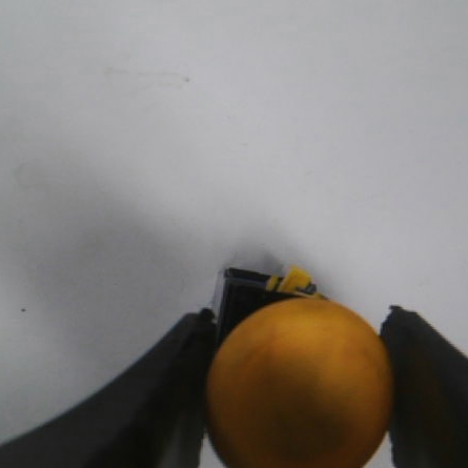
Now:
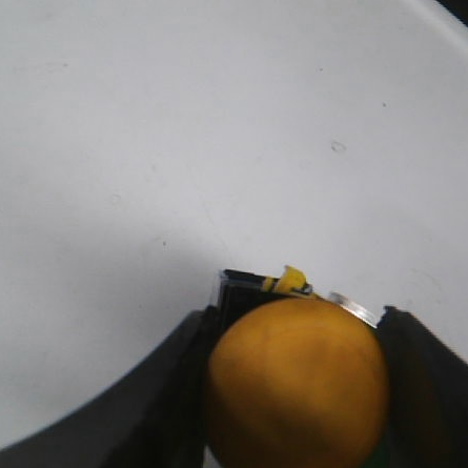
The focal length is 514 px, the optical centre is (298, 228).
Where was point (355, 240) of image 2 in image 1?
out of view
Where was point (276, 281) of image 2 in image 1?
moved
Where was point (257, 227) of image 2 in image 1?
hidden
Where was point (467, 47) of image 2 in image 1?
out of view
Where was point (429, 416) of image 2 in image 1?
on the gripper
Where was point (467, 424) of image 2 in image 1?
on the gripper
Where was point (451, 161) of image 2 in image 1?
out of view
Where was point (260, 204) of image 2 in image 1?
hidden
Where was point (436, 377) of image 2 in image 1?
on the gripper
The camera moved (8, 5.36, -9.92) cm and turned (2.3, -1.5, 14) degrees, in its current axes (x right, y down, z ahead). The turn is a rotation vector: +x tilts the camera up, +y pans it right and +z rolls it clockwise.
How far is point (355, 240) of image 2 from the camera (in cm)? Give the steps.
In image 1: out of view, so can't triangulate
Depth ≈ 30.1 cm
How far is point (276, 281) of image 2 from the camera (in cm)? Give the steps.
In image 1: it moved, so can't triangulate
Depth ≈ 15.5 cm
